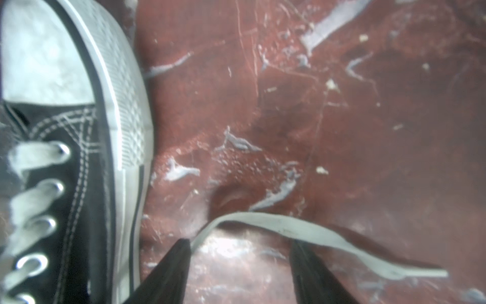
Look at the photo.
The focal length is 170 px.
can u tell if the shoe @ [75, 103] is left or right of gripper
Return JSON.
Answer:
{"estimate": "left"}
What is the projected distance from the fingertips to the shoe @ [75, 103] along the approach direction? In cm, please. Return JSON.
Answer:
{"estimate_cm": 1.5}
